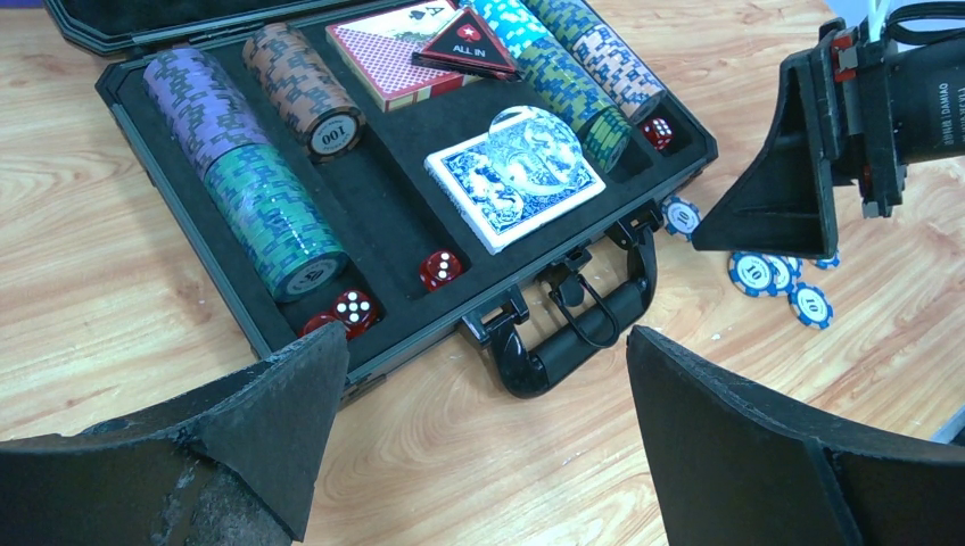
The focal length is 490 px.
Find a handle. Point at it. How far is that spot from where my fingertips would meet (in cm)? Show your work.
Where the fingertips would meet: at (486, 335), depth ≈ 14.9 cm
Handle: at (534, 370), depth ≈ 27.3 cm
Forward = object depth − fingertip depth = 27.3 − 14.9 = 12.4 cm
Right of the fingertips ≈ 2.5 cm
Down from the fingertips ≈ 3.4 cm
Distance = √(forward² + right² + down²) = √(12.4² + 2.5² + 3.4²) = 13.1 cm
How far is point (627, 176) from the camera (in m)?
0.336
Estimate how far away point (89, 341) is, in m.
0.239
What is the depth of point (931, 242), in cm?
46.9
